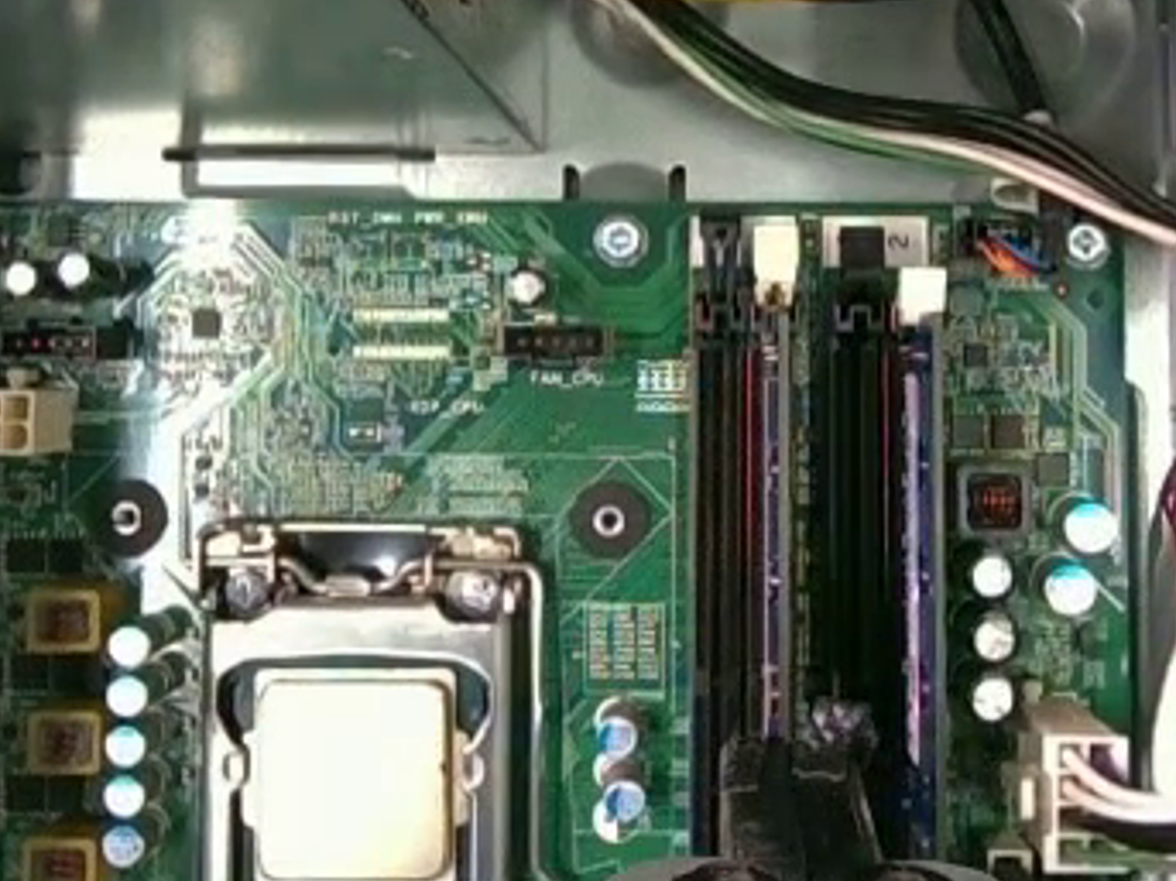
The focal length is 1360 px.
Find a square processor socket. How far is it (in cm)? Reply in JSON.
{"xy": [348, 807], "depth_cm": 20.3}
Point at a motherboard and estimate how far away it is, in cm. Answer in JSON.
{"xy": [135, 601], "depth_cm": 21.0}
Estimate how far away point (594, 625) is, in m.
0.21
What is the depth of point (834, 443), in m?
0.20
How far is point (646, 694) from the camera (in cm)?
21.1
